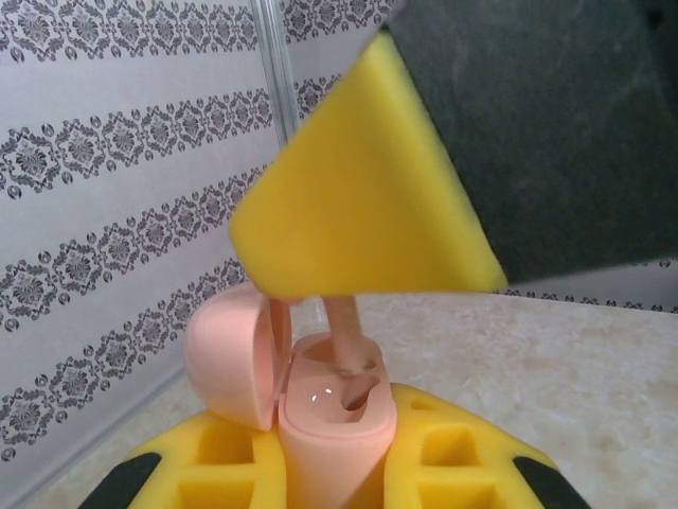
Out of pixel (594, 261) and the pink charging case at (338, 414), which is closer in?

pixel (594, 261)

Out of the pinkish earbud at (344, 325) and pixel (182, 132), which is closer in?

pinkish earbud at (344, 325)

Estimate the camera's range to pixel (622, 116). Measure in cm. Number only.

5

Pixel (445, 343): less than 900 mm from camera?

yes

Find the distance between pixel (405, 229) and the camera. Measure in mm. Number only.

53

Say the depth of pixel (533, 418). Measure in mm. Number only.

446

